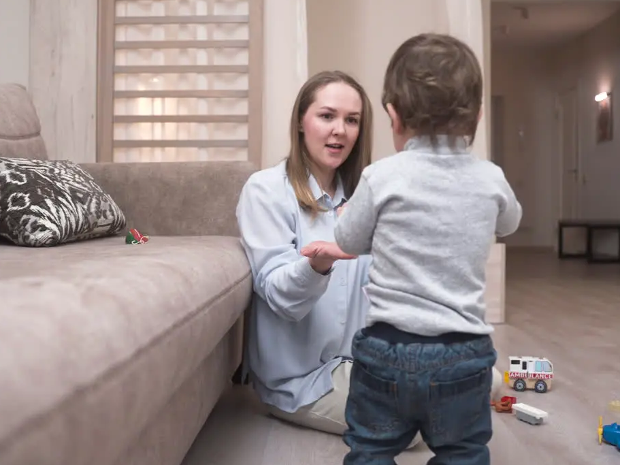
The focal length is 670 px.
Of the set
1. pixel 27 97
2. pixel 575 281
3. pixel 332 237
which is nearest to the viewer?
pixel 332 237

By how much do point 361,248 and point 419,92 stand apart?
0.89ft

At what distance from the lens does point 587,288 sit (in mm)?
5064

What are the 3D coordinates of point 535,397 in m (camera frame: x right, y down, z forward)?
(0.70, 0.51, 2.13)

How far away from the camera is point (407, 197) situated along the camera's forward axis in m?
1.03

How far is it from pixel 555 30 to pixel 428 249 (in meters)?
8.45

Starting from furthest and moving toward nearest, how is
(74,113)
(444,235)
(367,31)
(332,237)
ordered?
(367,31), (74,113), (332,237), (444,235)

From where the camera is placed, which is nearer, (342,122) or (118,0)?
(342,122)

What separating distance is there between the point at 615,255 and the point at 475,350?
769 cm

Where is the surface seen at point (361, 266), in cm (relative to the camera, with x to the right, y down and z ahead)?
(14, 9, 183)

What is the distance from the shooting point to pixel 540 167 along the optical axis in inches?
387

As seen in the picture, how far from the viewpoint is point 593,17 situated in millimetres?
7961

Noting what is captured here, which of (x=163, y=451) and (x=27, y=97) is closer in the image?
(x=163, y=451)

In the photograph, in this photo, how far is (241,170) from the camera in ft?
7.21

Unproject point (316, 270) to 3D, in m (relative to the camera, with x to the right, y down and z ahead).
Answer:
(0.01, 0.08, 1.46)

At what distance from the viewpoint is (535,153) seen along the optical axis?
983 cm

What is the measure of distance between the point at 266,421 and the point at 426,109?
43.2 inches

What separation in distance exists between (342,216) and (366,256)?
73 centimetres

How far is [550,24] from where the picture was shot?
8.16 metres

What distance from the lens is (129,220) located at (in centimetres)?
219

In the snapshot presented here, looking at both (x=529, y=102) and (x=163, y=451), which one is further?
(x=529, y=102)

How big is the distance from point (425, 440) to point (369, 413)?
0.36 feet

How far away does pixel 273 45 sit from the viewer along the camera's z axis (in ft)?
10.3
